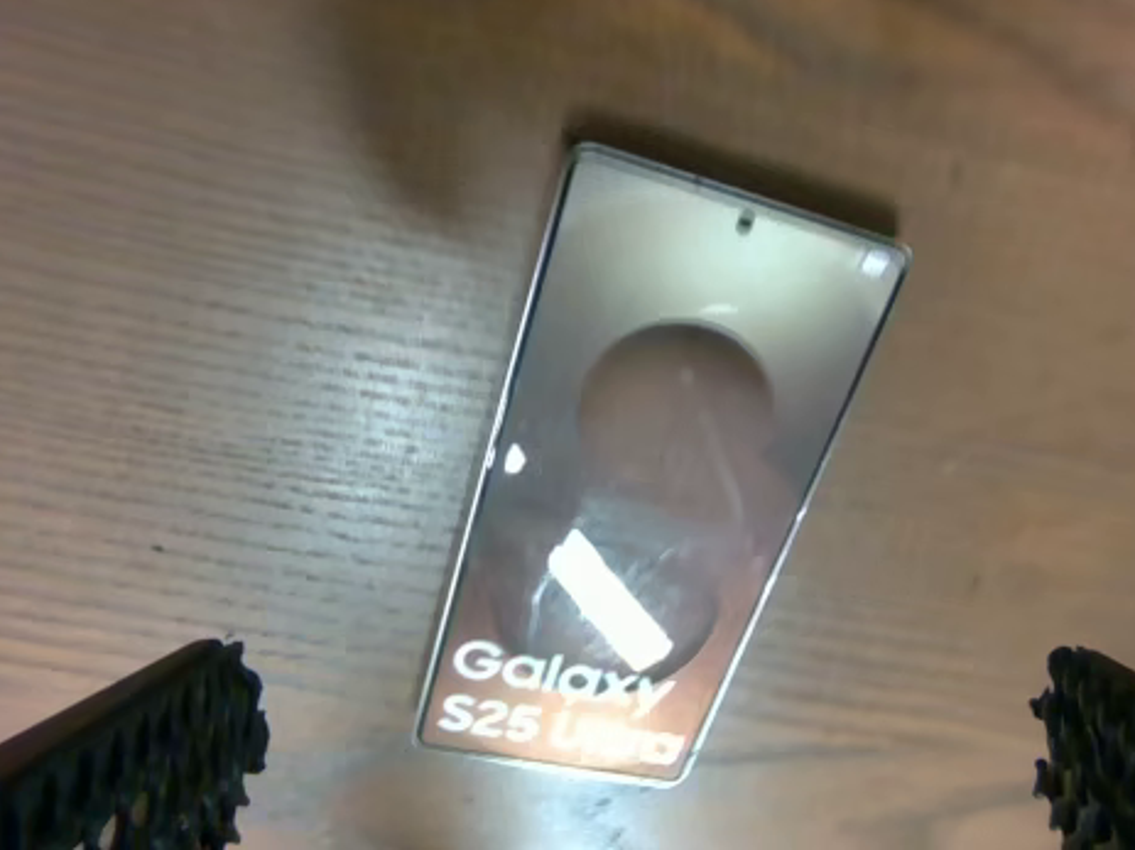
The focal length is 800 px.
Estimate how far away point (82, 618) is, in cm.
19.1
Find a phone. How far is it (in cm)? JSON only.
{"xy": [712, 297], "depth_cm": 17.7}
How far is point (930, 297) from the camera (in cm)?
18.7
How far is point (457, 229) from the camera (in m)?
0.165
